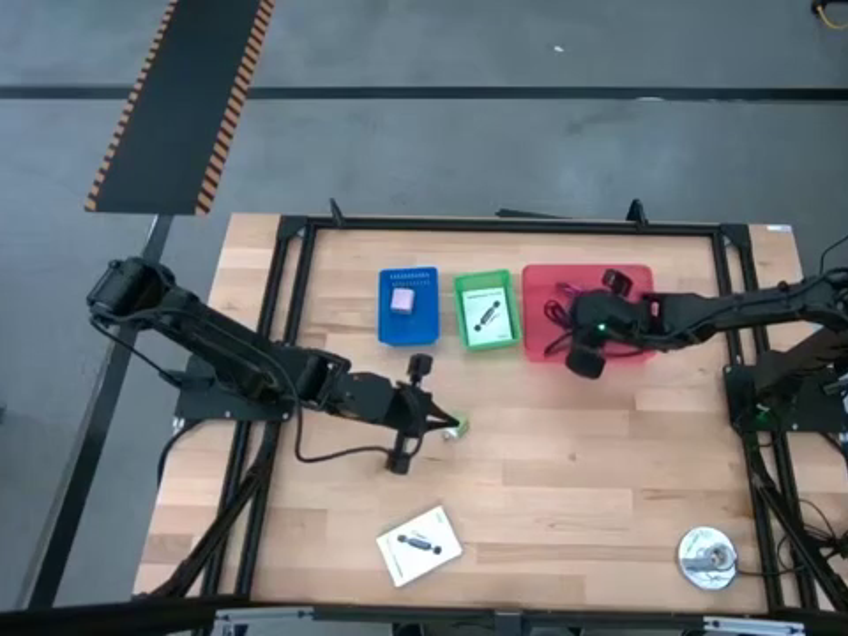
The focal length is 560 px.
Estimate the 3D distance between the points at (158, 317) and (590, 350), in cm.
63.3
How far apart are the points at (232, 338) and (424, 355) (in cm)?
26.7
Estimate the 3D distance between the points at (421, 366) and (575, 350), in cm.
26.3
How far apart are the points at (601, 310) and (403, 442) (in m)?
0.357
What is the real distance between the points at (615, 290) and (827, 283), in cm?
33.4
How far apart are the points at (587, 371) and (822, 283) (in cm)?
38.2
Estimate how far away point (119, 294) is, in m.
0.699
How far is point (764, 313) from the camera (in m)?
0.724
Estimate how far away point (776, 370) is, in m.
0.901
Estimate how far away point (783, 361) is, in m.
0.890
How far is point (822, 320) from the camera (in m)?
0.700
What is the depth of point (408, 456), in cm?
82.7
